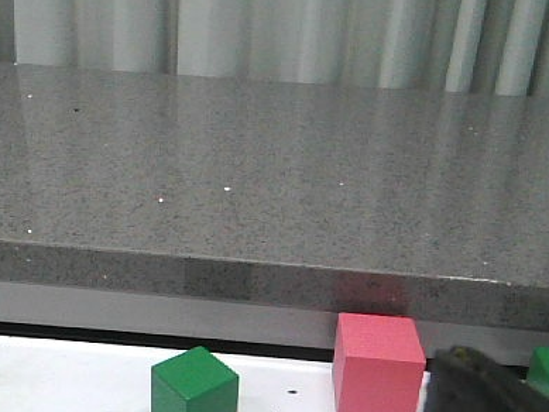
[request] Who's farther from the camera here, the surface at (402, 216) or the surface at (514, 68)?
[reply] The surface at (514, 68).
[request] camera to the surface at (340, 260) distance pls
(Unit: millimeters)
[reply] 587 mm.
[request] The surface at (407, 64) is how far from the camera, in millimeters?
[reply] 1145 mm.
